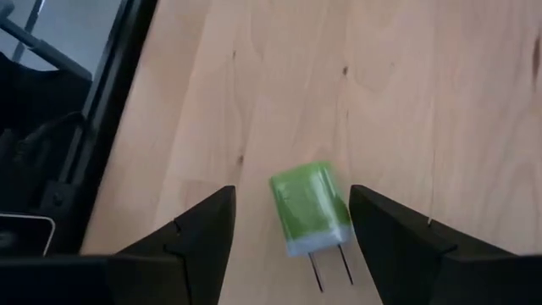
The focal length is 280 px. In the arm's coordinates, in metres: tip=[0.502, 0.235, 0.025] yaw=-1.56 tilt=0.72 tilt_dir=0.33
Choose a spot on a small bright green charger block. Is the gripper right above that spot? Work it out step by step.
Small bright green charger block: pixel (311, 206)
Spot straight below the gripper: (297, 198)
Error right in the picture: about 0.006 m
Error up in the picture: about -0.004 m
Picture right, in the arm's axes = (cos(yaw), sin(yaw)) = (cos(-1.56), sin(-1.56)) = (0.011, -1.000)
Picture up, in the arm's axes = (-sin(yaw), cos(yaw)) = (1.000, 0.011)
Move = error right * picture right + error up * picture up = 0.006 * (0.011, -1.000) + (-0.004) * (1.000, 0.011) = (-0.004, -0.006) m
Goal = tip + move = (0.502, 0.235) + (-0.004, -0.006) = (0.498, 0.229) m
Distance to move = sqrt((-0.004)^2 + (-0.006)^2) = 0.007 m
Lined up (within 0.02 m)? 0.007 < 0.02, so yes
